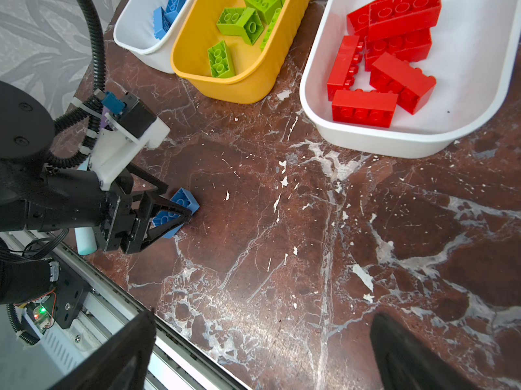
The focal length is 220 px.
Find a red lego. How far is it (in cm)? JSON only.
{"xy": [360, 107], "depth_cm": 23.7}
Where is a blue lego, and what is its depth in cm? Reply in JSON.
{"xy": [184, 199], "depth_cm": 30.8}
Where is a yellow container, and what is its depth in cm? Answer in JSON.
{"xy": [245, 88], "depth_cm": 29.0}
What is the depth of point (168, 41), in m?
0.352
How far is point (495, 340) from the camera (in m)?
0.182
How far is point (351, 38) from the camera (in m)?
0.260
